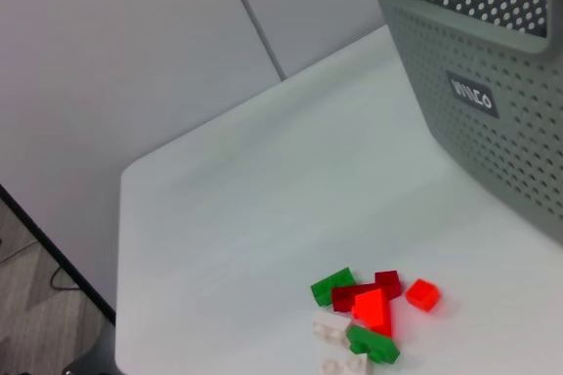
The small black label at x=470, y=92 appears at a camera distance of 36.3cm.
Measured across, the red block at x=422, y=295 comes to 1.8cm.
